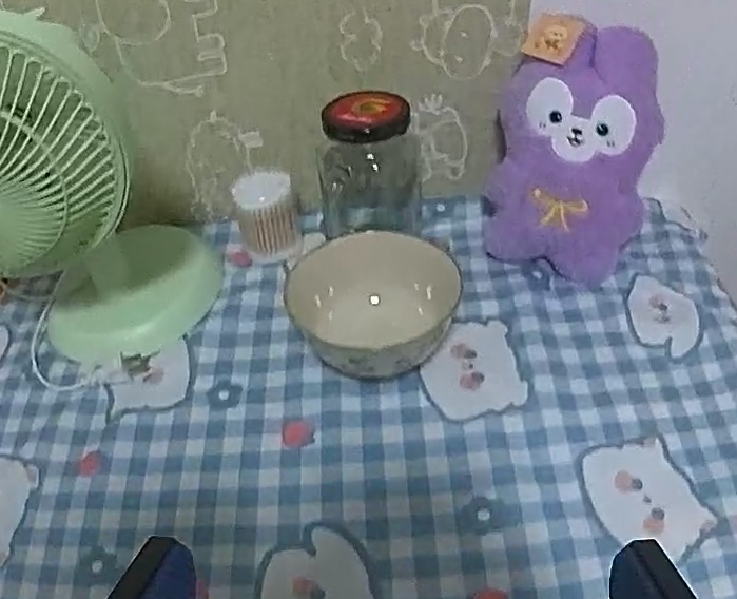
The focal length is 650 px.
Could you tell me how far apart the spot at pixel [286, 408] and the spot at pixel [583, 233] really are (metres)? 0.282 metres
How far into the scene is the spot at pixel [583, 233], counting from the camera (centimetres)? 52.5 centimetres
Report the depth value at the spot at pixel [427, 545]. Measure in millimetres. 391 millimetres
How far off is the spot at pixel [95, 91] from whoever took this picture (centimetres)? 35.0 centimetres
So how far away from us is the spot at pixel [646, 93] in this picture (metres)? 0.490 metres
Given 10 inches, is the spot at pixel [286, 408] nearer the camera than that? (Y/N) N
